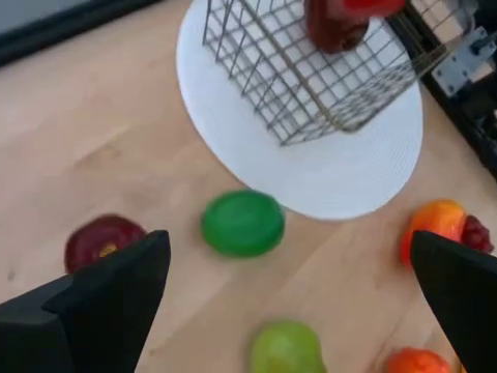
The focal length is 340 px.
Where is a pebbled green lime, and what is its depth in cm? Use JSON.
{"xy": [242, 223], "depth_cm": 30.8}
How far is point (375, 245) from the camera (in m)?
0.43
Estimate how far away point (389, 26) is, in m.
0.53
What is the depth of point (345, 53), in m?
0.48
